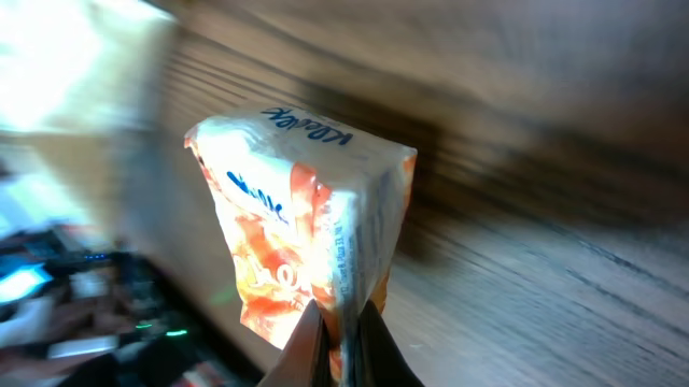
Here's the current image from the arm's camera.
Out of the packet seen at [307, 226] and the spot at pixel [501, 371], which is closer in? the packet seen at [307, 226]
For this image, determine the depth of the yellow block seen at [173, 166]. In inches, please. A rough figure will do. The camera can't see the yellow block from here.
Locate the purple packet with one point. I don't see a purple packet.
